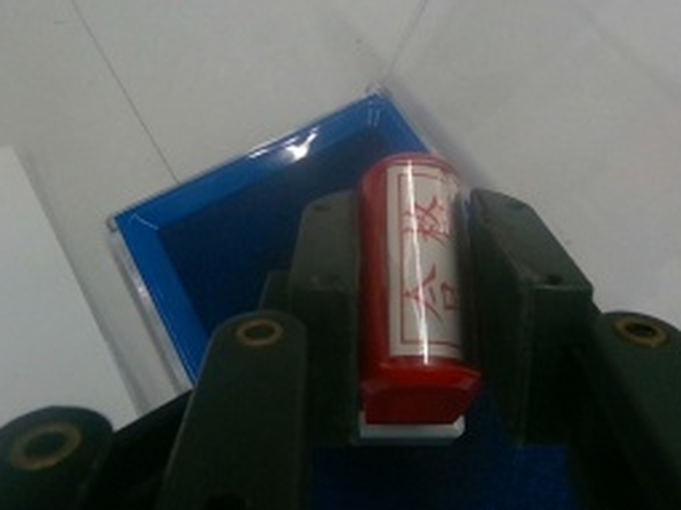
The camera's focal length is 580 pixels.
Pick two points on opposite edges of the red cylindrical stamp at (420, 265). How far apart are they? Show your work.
Physical size ≈ 4.2 cm
Opposite edges: (420, 156), (420, 423)
Size in the image = 423 - 156 = 267 px
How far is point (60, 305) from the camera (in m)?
0.15
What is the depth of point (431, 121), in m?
0.19
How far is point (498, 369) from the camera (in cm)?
7.9
